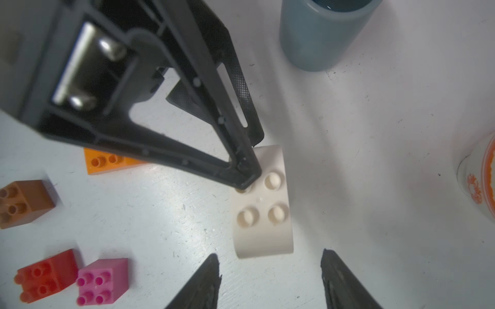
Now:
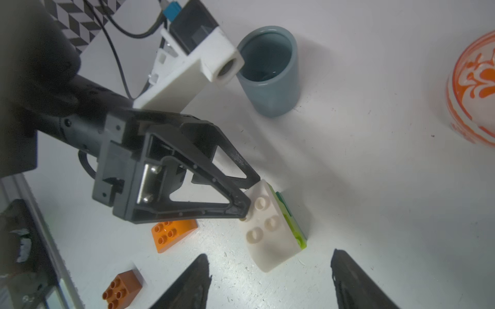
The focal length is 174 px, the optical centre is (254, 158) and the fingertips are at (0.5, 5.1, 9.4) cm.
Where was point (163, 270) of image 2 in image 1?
[91, 196]
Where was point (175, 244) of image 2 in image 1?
[116, 172]
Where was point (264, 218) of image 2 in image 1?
[270, 202]
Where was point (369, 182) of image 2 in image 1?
[366, 194]
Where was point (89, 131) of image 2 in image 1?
out of view
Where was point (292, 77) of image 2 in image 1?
[352, 29]
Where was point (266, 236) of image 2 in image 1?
[262, 224]
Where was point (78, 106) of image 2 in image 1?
out of view
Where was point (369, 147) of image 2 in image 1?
[381, 158]
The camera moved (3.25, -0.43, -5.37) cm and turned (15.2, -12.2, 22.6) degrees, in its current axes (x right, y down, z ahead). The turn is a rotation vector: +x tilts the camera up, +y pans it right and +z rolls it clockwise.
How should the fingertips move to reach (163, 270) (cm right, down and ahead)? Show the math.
Match in image 1: (91, 196)
Lens distortion: small, but non-square pixels can throw off triangulation
Estimated depth ≈ 23.4 cm
Right of the camera ≈ -12.4 cm
Down from the camera ≈ 14.1 cm
From the fingertips = (right, down, depth) − fingertips = (-12.4, 14.1, 23.4) − (0.5, 5.1, 9.4) = (-12.9, 9.0, 14.0) cm
Is that point where the fingertips would close? no
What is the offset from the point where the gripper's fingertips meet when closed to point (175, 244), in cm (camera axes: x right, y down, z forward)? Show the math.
Match in image 1: (116, 172)
Lens distortion: small, but non-square pixels can throw off triangulation
Estimated depth ≈ 23.8 cm
Right of the camera ≈ -10.9 cm
Down from the camera ≈ 11.0 cm
From the fingertips = (right, down, depth) − fingertips = (-10.9, 11.0, 23.8) − (0.5, 5.1, 9.4) = (-11.4, 5.9, 14.4) cm
Is that point where the fingertips would close? no
